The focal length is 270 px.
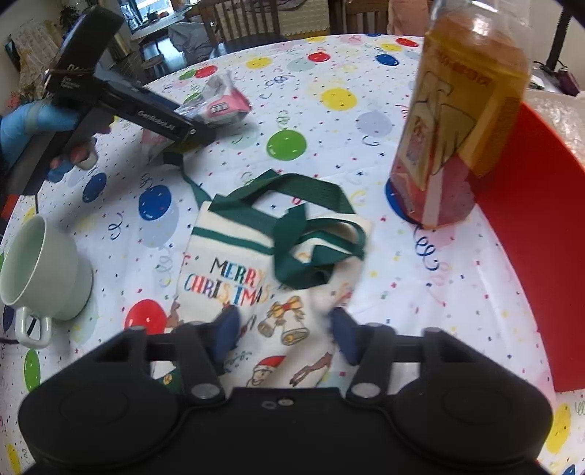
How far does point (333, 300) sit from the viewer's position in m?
0.169

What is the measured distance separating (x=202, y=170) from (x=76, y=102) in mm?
143

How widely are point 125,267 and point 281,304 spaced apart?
0.487 ft

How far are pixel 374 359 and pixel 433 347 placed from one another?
0.022m

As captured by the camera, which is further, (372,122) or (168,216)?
(372,122)

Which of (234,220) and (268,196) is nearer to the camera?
(234,220)

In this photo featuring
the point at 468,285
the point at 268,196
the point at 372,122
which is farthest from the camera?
the point at 372,122

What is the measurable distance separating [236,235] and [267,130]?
0.459 feet

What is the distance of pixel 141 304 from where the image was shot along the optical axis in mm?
193

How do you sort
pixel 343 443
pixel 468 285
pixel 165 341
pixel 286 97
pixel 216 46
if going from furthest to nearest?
pixel 216 46 → pixel 286 97 → pixel 468 285 → pixel 165 341 → pixel 343 443

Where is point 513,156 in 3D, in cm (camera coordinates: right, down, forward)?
(15.9, -6.5, 13.4)

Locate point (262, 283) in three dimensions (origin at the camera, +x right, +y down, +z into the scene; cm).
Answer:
(-1.6, 2.2, 17.5)

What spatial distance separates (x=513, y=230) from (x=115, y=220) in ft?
1.188

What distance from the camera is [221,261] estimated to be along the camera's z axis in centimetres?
18.1

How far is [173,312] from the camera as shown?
174 millimetres

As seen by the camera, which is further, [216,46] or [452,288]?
[216,46]

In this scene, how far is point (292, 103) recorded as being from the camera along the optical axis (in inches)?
11.25

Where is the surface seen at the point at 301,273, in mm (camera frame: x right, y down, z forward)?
(9, 15, 172)

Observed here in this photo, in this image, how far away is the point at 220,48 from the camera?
47.08 inches

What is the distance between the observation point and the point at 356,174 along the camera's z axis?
0.223 meters

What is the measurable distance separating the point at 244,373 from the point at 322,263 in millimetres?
82

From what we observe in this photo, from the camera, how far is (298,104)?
28.3 centimetres

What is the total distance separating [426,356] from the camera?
71mm
